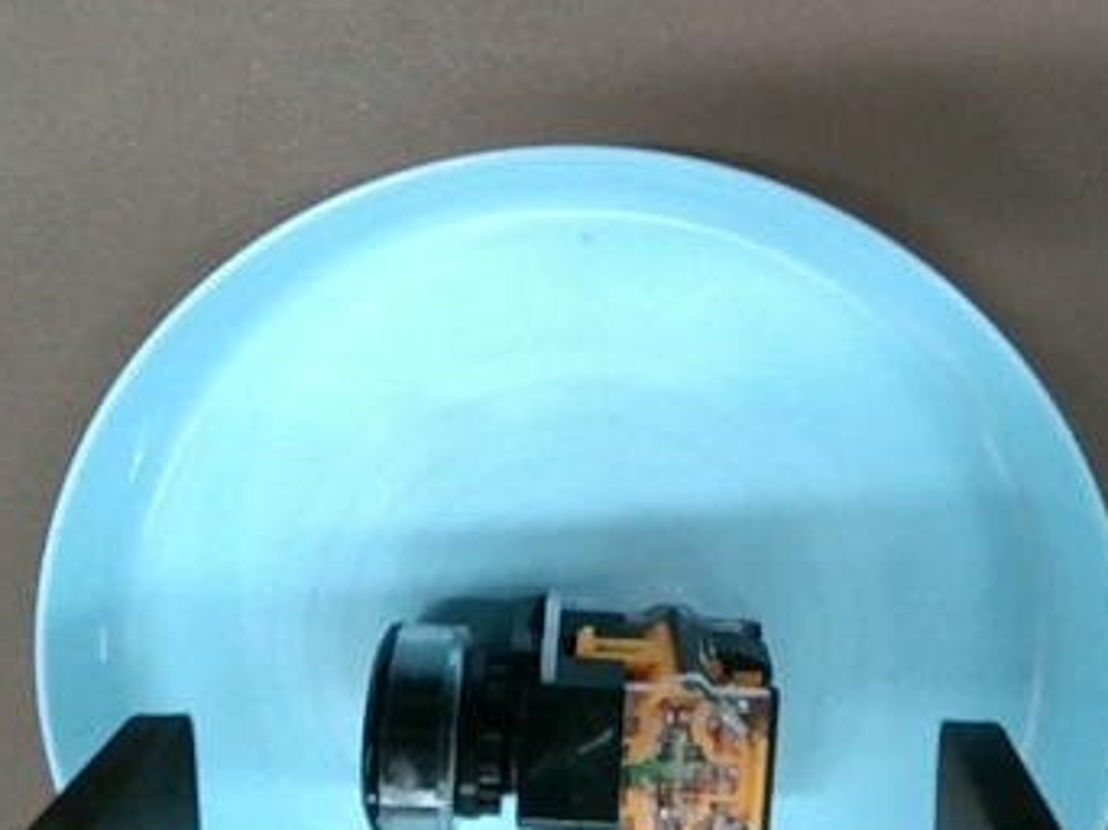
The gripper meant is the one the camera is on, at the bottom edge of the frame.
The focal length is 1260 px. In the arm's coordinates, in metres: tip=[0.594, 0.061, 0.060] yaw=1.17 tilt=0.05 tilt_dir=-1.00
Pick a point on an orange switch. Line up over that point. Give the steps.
Orange switch: pixel (575, 740)
Where the gripper would land: (590, 662)
Offset right in the picture ≈ -0.003 m
Offset up in the picture ≈ -0.011 m
Picture right, in the arm's axes = (cos(yaw), sin(yaw)) = (cos(1.17), sin(1.17)) = (0.390, 0.921)
Picture up, in the arm's axes = (-sin(yaw), cos(yaw)) = (-0.921, 0.390)
Move = offset right * picture right + offset up * picture up = -0.003 * (0.390, 0.921) + (-0.011) * (-0.921, 0.390) = (0.009, -0.007) m
Target = tip + move = (0.594, 0.061) + (0.009, -0.007) = (0.603, 0.054) m
Length of the move = sqrt(0.009^2 + (-0.007)^2) = 0.011 m
Already lined up (within 0.02 m)? 0.011 < 0.02, so yes
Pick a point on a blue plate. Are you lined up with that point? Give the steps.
Blue plate: pixel (575, 338)
Where the gripper would land: (590, 662)
Offset right in the picture ≈ -0.003 m
Offset up in the picture ≈ 0.051 m
Picture right, in the arm's axes = (cos(yaw), sin(yaw)) = (cos(1.17), sin(1.17)) = (0.390, 0.921)
Picture up, in the arm's axes = (-sin(yaw), cos(yaw)) = (-0.921, 0.390)
Move = offset right * picture right + offset up * picture up = -0.003 * (0.390, 0.921) + 0.051 * (-0.921, 0.390) = (-0.048, 0.017) m
Target = tip + move = (0.594, 0.061) + (-0.048, 0.017) = (0.546, 0.078) m
Length of the move = sqrt((-0.048)^2 + 0.017^2) = 0.051 m
Lined up (within 0.02 m)? 0.051 >= 0.02, so no
